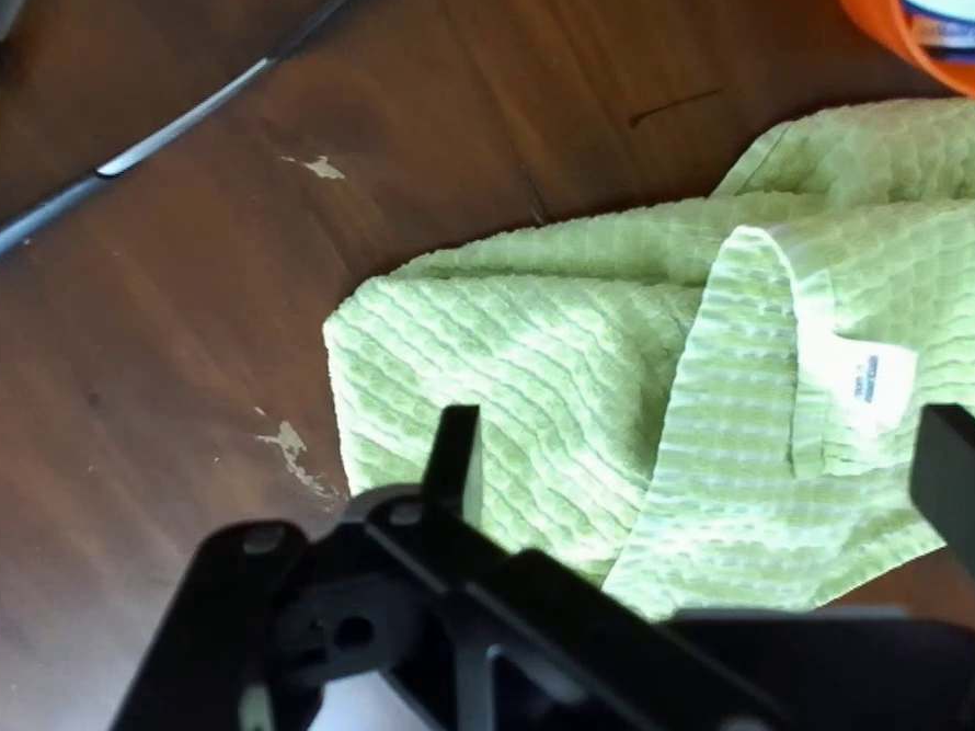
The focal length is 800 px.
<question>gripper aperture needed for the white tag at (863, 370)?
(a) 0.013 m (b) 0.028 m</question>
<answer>b</answer>
